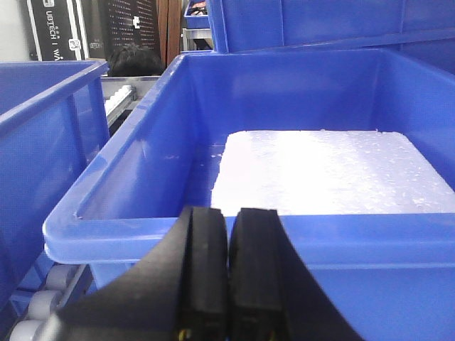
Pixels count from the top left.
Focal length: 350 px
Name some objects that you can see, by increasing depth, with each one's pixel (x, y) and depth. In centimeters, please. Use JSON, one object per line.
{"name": "blue plastic bin", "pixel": [392, 276], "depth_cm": 17.3}
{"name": "white foam sheet", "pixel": [298, 172], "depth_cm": 39.5}
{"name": "blue plastic bin", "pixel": [53, 123], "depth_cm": 43.2}
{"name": "blue plastic bin", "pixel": [424, 30], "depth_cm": 56.4}

